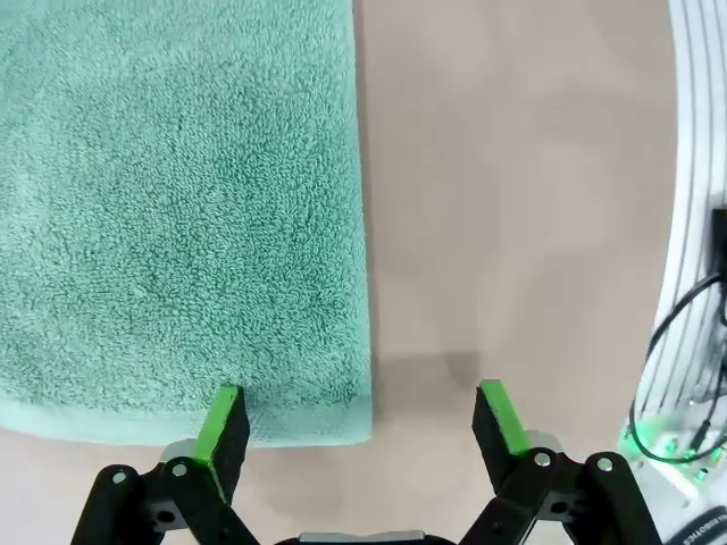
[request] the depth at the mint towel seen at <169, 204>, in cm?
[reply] It's about 12.4 centimeters away.
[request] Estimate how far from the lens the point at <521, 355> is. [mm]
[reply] The point at <521, 355> sits about 152 millimeters away.
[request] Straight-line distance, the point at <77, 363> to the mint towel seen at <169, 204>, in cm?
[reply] It's about 8.0 centimeters.
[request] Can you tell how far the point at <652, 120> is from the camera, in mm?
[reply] The camera is 129 millimeters from the point at <652, 120>.
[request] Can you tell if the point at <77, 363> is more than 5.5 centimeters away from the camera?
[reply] yes
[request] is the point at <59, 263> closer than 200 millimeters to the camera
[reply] yes
